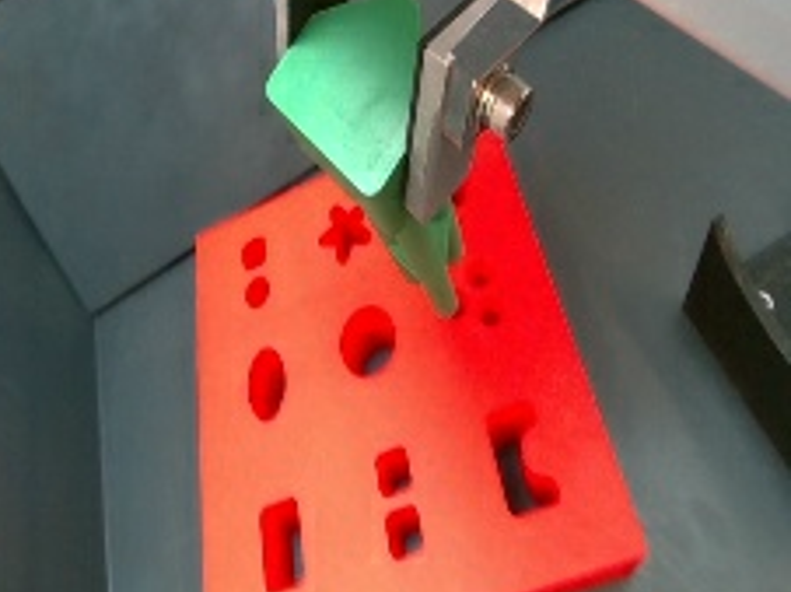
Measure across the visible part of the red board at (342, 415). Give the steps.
Physical size ~ 22.8 cm
Edges: (200, 459), (572, 346)
Size in the image = sqrt((572 - 200)**2 + (459 - 346)**2) = 389 px
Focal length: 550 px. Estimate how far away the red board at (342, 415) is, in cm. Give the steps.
Distance = focal length * physical size / size in the image = 550 * 22.8 / 389 = 32.2 cm
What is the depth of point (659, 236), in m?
0.361
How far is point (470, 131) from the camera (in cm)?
11.3
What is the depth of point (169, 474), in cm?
40.5
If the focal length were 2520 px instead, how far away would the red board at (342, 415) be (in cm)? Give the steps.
Distance = focal length * physical size / size in the image = 2520 * 22.8 / 389 = 147.7 cm
